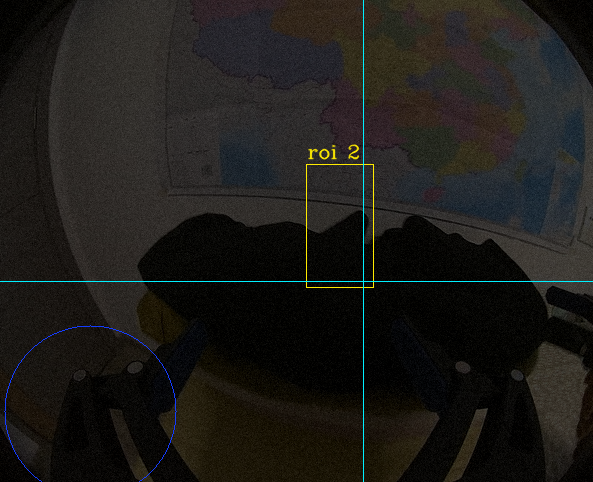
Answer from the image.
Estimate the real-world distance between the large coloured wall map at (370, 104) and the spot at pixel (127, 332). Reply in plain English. roughly 130.6cm
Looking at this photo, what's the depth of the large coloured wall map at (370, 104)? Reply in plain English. Its depth is about 26.6cm.
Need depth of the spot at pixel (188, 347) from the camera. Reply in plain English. 8.9cm from the camera.
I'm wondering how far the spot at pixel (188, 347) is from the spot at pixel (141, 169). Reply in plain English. Around 48.0cm, point to point.
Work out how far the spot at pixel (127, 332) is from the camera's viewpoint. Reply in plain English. Roughly 87.3cm from the viewpoint.
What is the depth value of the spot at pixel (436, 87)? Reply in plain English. Somewhere near 22.2cm.
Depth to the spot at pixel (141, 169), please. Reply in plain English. Approximately 39.1cm.
